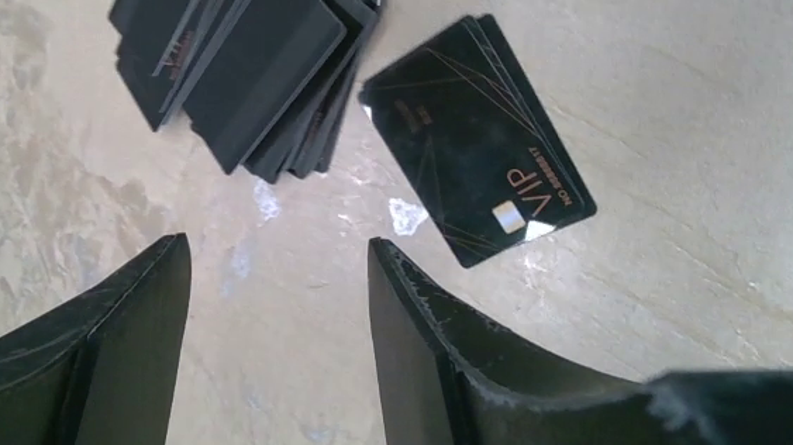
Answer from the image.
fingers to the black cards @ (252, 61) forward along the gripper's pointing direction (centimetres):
12.0
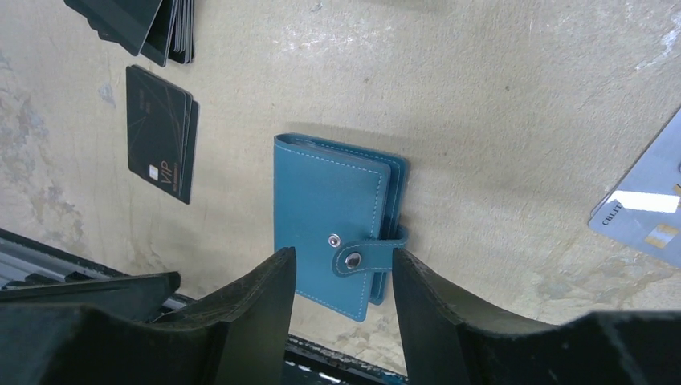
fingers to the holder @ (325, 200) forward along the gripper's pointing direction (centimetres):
5.0
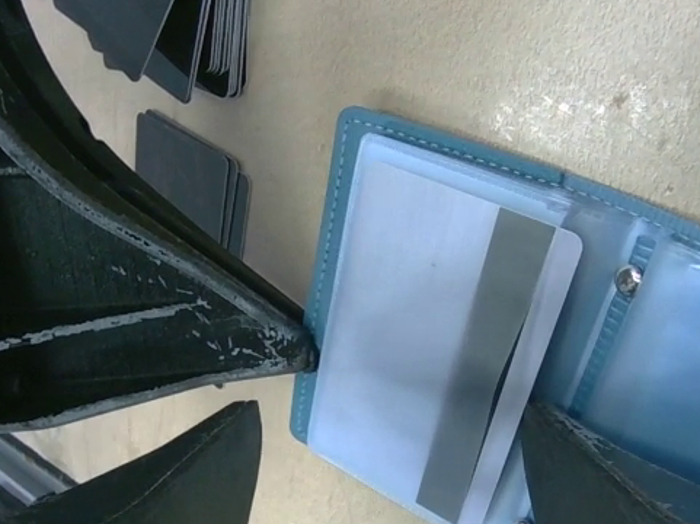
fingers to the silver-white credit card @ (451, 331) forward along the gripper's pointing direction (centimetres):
1.6
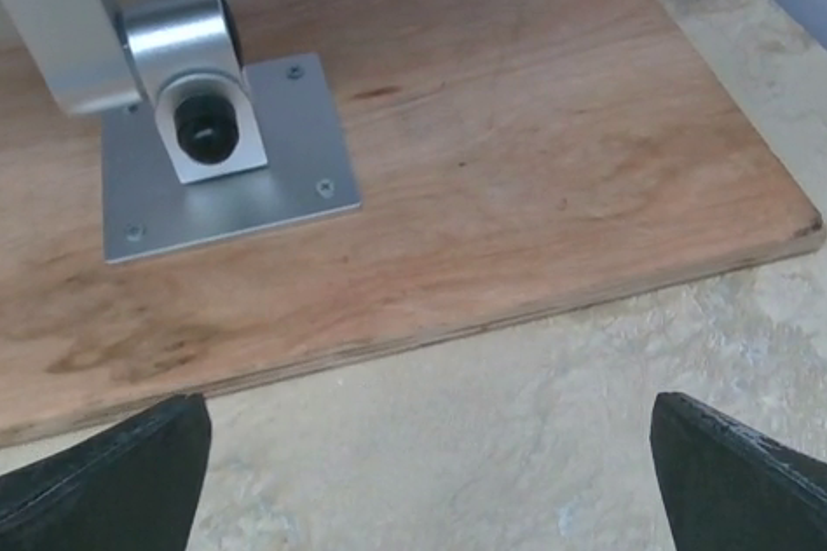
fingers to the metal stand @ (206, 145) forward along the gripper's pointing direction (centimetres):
14.6
